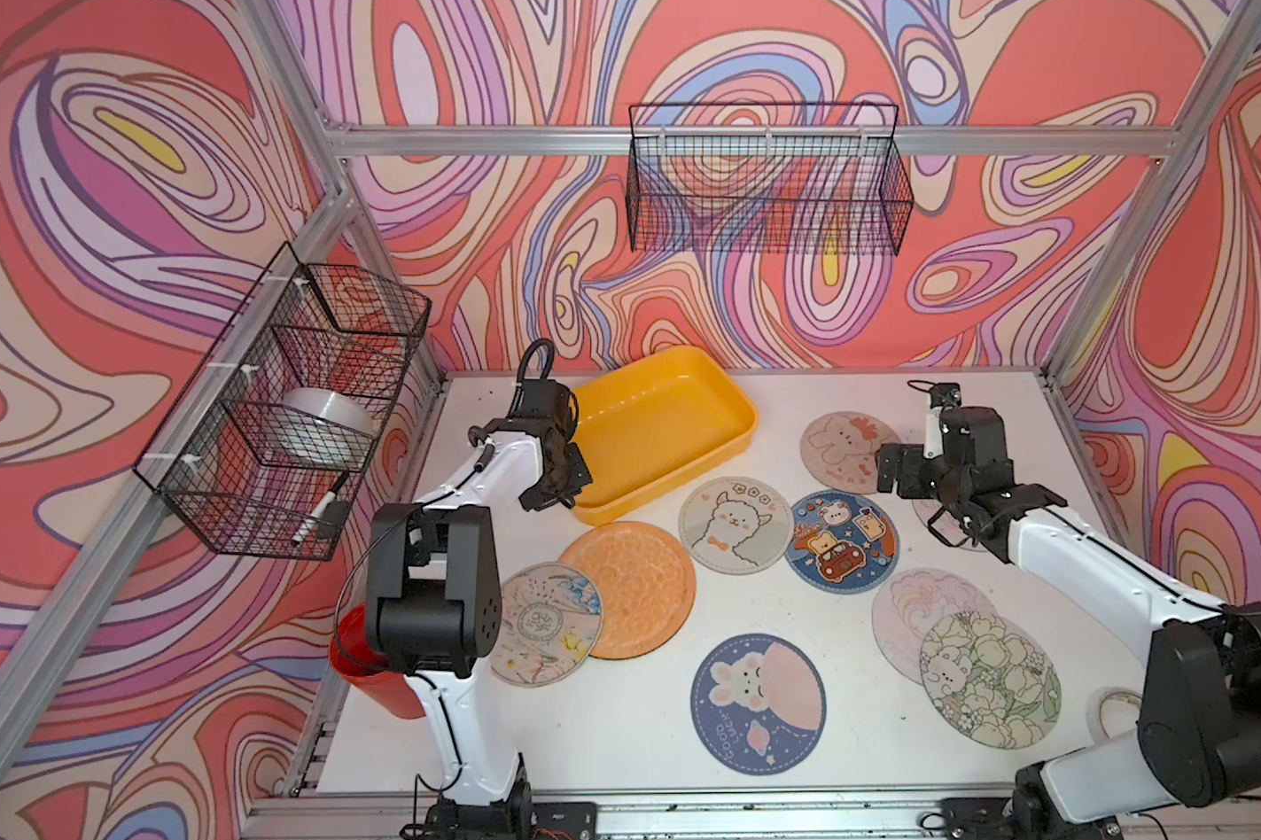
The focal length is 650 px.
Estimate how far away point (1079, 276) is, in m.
1.116
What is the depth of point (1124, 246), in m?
1.035
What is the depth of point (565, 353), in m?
1.228
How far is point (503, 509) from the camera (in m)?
0.629
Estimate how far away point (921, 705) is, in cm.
85.1
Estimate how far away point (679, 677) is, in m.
0.880
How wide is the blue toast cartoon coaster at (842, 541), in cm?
17.9
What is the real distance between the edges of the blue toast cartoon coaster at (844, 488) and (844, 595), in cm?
17.5
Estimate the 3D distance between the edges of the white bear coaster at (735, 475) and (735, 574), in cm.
16.8
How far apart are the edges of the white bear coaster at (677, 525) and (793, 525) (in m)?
0.182
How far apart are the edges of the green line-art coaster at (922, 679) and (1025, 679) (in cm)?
13.9
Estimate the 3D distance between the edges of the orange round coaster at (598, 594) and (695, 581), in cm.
14.2
